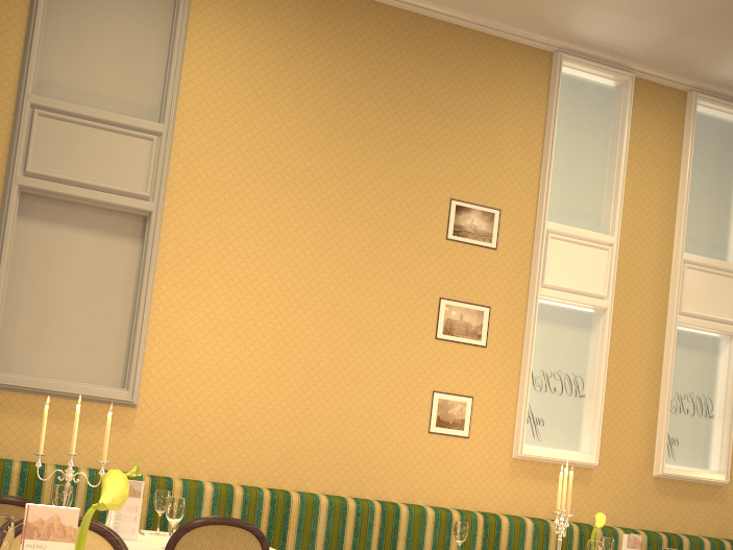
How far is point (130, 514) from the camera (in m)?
4.256
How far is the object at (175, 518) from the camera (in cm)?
410.1
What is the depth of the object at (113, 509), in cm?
449.5
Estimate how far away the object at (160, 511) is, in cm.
472.0
